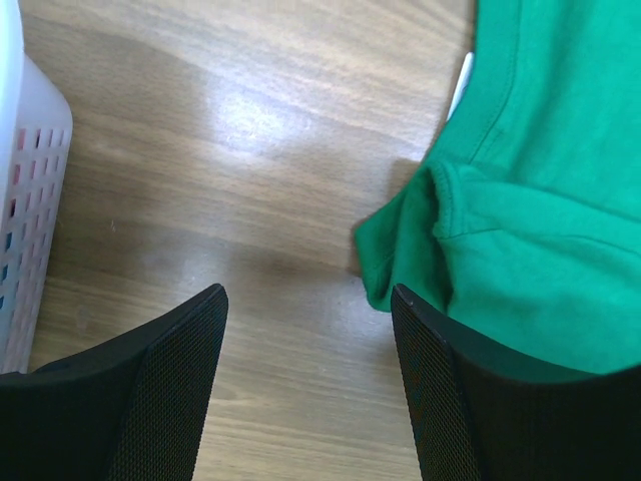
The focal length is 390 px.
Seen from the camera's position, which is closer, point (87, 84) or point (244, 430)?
point (87, 84)

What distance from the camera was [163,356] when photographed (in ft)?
0.30

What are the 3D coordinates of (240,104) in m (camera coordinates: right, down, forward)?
(-0.037, -0.064, 0.176)

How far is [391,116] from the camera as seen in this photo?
184mm

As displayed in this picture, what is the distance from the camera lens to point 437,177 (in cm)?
18.3

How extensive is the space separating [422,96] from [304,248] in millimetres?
91

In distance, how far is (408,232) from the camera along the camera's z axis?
18.9 centimetres

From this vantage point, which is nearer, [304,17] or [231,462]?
[304,17]

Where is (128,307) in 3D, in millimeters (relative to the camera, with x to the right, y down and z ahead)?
(-95, 30, 190)

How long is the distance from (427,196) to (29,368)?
0.21m

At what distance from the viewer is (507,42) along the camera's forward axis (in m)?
0.18

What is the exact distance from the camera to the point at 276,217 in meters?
0.19

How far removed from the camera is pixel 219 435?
0.687 feet

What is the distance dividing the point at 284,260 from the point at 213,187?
1.89 inches

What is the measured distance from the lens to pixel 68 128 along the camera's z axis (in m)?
0.16

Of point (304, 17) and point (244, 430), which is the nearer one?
point (304, 17)

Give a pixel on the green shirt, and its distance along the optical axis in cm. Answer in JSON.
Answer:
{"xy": [541, 230], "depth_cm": 20.1}

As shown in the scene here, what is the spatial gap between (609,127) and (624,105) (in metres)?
0.01
